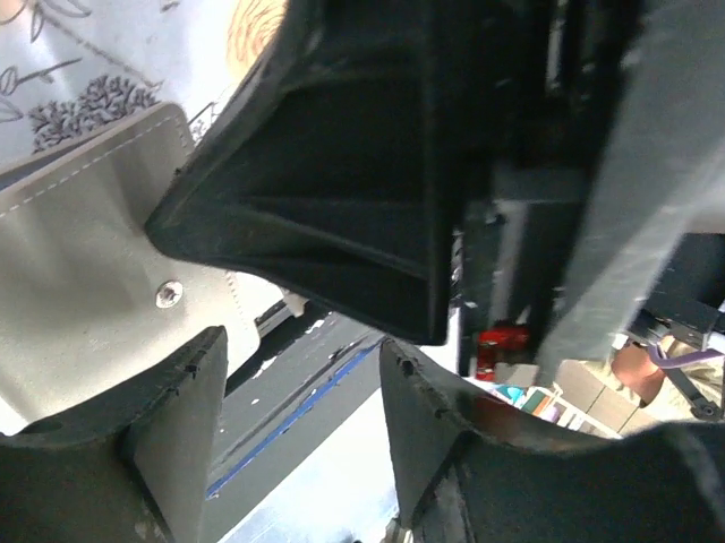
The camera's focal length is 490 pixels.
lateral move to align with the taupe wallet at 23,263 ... Left by 6.1 centimetres
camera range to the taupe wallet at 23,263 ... 10.8 centimetres
